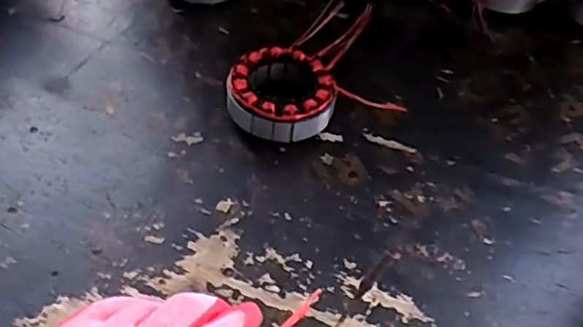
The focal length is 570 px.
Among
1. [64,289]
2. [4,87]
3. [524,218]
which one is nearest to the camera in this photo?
[64,289]

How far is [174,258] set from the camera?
390 mm

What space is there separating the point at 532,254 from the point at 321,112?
0.19 metres

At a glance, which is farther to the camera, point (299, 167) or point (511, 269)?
point (299, 167)

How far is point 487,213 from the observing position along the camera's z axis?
433 mm

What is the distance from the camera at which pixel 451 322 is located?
37.2 cm

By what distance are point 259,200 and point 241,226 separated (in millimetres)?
27

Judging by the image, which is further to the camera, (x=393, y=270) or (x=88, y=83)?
(x=88, y=83)

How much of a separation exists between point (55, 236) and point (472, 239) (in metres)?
0.29

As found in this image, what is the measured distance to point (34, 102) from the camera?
0.47m

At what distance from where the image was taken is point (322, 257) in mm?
400

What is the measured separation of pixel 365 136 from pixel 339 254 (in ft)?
0.39

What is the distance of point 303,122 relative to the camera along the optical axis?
447mm

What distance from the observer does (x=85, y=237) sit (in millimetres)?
393

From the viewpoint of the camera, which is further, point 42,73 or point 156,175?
point 42,73

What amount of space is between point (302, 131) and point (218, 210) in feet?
0.30

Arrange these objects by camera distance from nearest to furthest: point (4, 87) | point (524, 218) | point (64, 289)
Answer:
point (64, 289) < point (524, 218) < point (4, 87)

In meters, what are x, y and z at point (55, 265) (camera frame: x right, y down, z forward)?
(-0.156, 0.067, 0.378)

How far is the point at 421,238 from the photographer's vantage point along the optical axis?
41.5 cm

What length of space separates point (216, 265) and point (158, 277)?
39mm

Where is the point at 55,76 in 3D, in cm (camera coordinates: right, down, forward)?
(-20.2, -7.5, 48.9)

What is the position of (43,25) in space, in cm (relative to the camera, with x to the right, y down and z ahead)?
(-23.0, -12.8, 53.0)

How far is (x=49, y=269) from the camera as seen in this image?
1.230 ft
